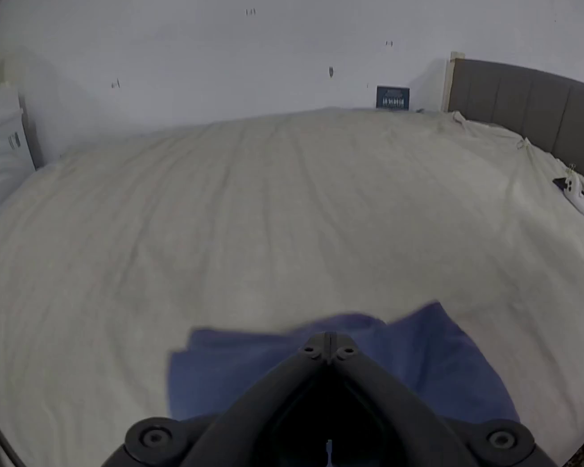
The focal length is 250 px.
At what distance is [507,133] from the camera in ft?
1.945

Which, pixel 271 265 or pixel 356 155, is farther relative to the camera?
pixel 356 155

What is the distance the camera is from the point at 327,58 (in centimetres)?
90.1

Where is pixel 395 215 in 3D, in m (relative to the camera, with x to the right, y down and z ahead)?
(0.145, -0.025, 0.332)

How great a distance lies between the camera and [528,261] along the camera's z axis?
231 mm

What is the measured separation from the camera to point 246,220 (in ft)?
1.114

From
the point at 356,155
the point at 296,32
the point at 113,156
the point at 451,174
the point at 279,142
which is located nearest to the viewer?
the point at 451,174

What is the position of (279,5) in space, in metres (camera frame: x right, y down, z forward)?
(-0.090, -0.917, 0.750)

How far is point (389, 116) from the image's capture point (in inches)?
33.99

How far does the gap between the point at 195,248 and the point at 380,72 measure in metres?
1.112

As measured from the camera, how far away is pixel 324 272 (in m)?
0.260

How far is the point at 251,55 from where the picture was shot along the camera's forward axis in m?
0.870

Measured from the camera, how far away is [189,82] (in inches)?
35.58

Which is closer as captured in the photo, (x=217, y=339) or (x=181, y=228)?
(x=217, y=339)

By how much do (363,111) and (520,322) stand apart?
985 millimetres

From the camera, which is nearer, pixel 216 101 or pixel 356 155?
pixel 356 155

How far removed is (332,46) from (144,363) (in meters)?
1.174

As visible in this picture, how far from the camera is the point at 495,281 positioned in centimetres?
21.9

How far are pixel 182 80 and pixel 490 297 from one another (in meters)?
1.207

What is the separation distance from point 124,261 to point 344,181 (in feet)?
1.165

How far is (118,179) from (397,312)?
61.4 centimetres

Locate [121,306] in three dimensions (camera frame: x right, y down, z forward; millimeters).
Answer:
(-186, 78, 229)

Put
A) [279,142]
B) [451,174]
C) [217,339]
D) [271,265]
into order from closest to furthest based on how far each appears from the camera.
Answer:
1. [217,339]
2. [271,265]
3. [451,174]
4. [279,142]
